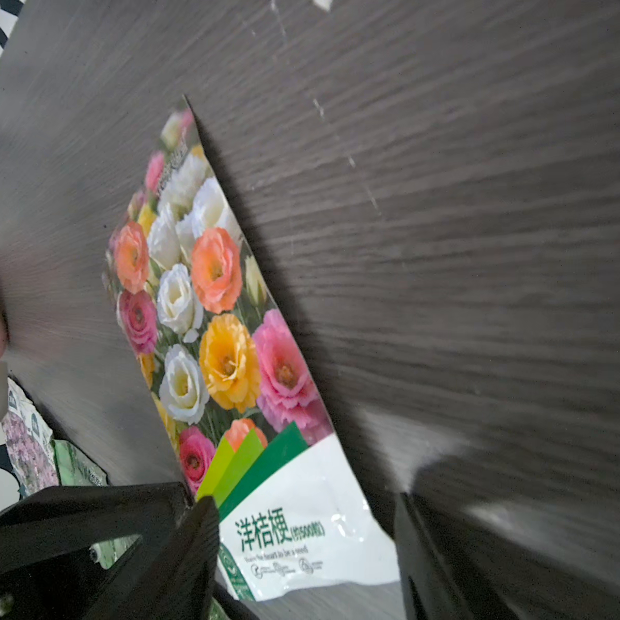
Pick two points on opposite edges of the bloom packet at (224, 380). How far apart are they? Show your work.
Real size ≈ 16.5 cm
Endpoints: (136, 191), (320, 585)
Size in pixels = sqrt((320 - 136)^2 + (585 - 191)^2) = 435 px
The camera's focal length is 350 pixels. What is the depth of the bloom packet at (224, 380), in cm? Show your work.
Distance = focal length * real size / size in pixels = 350 * 16.5 / 435 = 13.3 cm
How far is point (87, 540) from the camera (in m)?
0.138
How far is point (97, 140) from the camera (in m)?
0.193
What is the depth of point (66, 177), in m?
0.234
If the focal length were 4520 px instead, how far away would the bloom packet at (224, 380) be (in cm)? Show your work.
Distance = focal length * real size / size in pixels = 4520 * 16.5 / 435 = 171.4 cm
